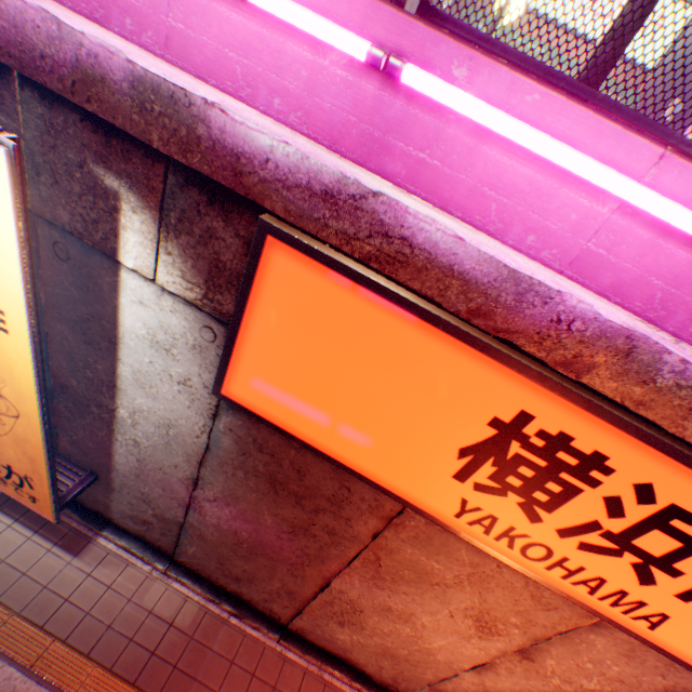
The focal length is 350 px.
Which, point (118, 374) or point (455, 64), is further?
point (118, 374)

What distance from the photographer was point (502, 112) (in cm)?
195

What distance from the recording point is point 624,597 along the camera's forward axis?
2738 millimetres

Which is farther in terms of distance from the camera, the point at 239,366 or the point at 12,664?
the point at 12,664

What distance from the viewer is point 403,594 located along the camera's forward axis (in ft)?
13.0

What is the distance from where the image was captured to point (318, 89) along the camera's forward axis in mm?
2160

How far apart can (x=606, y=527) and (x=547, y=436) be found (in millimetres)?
903

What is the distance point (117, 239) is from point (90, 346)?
1.41 m

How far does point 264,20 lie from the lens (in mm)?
2076

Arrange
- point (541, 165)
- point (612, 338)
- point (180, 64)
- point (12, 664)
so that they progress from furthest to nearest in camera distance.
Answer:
point (12, 664) → point (180, 64) → point (541, 165) → point (612, 338)

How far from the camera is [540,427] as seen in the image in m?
2.27

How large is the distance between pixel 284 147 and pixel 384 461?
2.32 meters

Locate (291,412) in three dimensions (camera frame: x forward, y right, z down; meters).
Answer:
(2.88, -0.46, 0.55)

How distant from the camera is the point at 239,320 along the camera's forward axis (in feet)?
8.52

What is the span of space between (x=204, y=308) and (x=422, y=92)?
2.09 m

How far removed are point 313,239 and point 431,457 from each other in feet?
6.00

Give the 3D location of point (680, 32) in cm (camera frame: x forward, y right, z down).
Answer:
(856, 828, -775)

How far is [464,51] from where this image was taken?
1.88 m

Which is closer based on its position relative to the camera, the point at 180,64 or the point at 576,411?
the point at 576,411

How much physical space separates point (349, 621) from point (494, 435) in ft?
12.6

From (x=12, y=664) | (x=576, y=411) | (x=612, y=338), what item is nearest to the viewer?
(x=612, y=338)

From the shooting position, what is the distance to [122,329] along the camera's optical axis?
325 cm

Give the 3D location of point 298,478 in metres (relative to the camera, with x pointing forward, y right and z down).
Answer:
(3.50, -0.48, 1.34)
